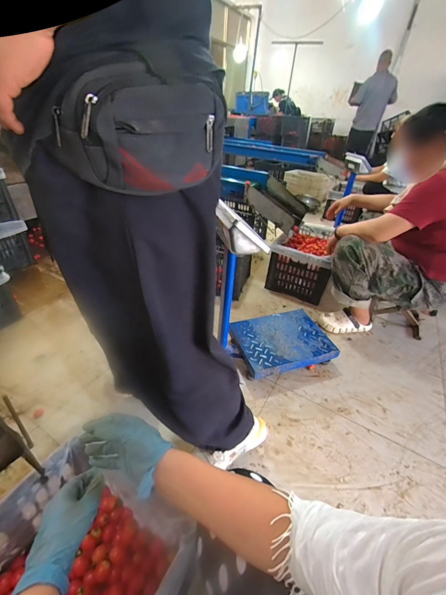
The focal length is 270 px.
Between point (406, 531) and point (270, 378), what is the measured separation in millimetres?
879

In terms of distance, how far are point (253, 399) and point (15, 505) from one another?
2.338ft

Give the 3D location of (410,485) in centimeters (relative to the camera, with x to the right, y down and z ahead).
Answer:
(56.8, 56.8, 82.2)

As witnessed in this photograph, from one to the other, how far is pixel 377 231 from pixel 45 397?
1419mm

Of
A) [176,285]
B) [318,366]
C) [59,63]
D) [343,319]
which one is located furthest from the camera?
[343,319]

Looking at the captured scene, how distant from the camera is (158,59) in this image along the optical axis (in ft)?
1.007

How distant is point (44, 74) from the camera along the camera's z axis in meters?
0.299

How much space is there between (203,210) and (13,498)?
63.2 centimetres

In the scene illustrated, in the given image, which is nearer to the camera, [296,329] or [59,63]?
[59,63]

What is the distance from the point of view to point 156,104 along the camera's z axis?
31.2 centimetres

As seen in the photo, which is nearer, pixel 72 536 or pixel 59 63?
pixel 59 63

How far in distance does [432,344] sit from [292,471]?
3.455 ft

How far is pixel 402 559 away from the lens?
0.229 m

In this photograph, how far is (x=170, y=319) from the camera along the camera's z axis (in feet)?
1.695

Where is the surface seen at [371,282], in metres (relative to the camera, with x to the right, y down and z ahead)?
(0.648, -0.065, 1.183)

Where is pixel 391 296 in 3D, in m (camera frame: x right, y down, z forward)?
(0.740, -0.004, 1.191)

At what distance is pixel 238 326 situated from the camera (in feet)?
3.954

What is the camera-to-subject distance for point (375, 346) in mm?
1318

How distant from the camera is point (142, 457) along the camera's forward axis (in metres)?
0.364

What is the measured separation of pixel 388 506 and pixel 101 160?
1073 millimetres

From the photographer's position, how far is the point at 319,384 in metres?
1.105

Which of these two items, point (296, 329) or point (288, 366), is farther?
point (296, 329)

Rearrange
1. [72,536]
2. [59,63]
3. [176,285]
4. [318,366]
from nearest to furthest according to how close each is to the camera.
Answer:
[59,63], [72,536], [176,285], [318,366]
